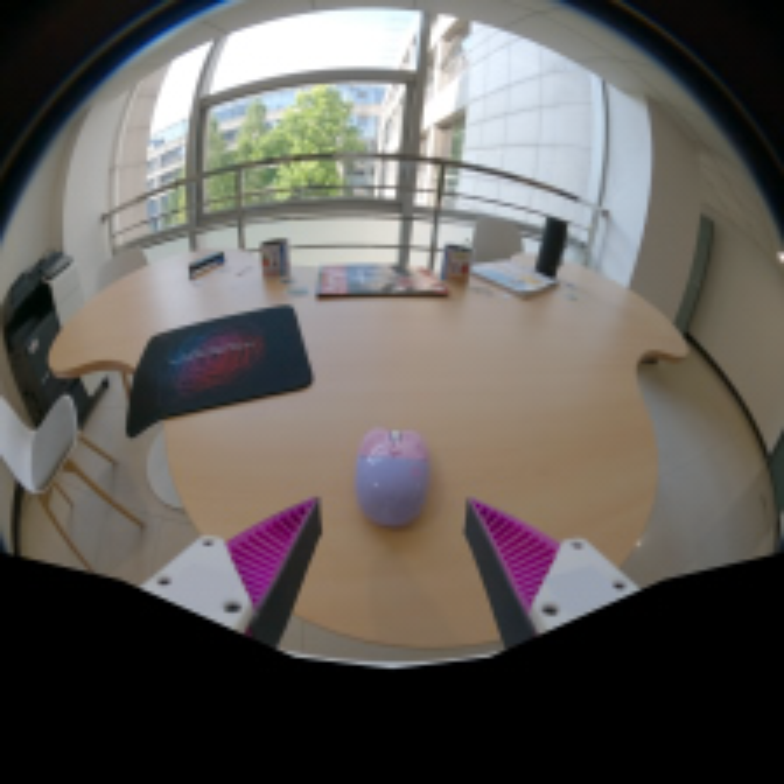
<question>Edge to edge, how wide is the small rounded purple mouse? A rough figure will do.</question>
<answer>Something like 2 inches.</answer>
